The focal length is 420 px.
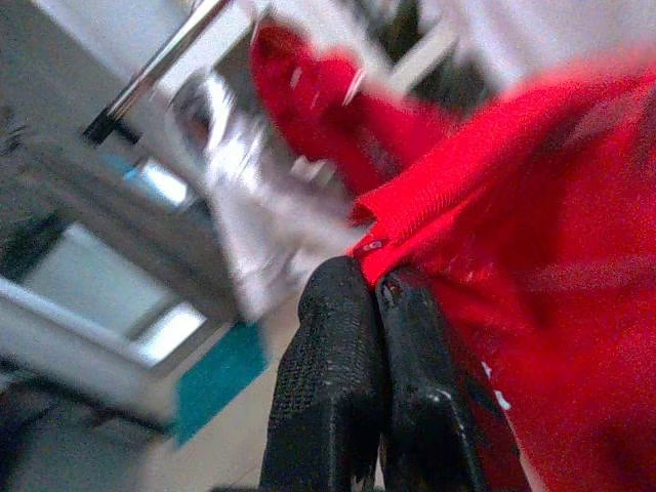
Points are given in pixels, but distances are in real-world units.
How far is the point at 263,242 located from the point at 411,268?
18.78 inches

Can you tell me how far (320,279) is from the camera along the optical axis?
7.9 centimetres

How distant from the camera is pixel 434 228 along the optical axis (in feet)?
0.274

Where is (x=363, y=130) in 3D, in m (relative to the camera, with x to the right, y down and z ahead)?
(0.038, -0.137, 0.494)

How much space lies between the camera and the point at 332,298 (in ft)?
0.235

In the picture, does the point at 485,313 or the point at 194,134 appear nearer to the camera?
the point at 485,313

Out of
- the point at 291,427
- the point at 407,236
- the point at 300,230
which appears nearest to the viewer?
the point at 291,427

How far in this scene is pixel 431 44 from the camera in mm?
872

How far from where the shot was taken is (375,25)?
1016 millimetres

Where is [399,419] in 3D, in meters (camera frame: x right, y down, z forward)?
(0.010, 0.024, 0.058)

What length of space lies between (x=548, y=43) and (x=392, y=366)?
2.428 ft

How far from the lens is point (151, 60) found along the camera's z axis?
0.494 meters

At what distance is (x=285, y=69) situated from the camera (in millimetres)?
554

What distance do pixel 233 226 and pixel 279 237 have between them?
60 millimetres

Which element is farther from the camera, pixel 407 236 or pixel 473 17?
pixel 473 17

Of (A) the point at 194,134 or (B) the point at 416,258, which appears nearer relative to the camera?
(B) the point at 416,258

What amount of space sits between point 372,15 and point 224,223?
0.759m

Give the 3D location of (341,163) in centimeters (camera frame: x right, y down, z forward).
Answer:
(1.6, -12.6, 63.9)

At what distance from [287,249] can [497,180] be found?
49.5cm

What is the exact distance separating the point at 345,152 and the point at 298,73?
0.125m

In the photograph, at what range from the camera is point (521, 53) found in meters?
0.661

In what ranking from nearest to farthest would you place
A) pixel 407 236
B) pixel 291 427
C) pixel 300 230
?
pixel 291 427 → pixel 407 236 → pixel 300 230

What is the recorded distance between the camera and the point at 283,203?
47.2cm
